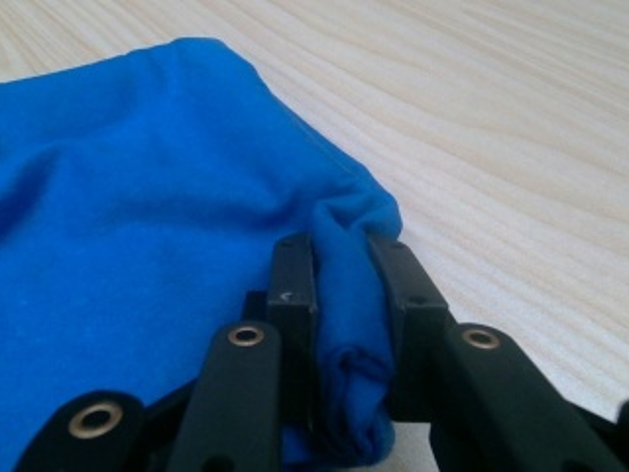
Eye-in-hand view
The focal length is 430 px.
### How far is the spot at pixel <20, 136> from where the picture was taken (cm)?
12.1

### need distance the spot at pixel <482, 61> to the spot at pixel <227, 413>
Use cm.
17.5

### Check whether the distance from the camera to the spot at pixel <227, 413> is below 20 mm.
No

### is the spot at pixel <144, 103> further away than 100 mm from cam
Yes

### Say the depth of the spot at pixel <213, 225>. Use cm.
10.1

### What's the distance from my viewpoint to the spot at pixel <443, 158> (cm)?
14.7

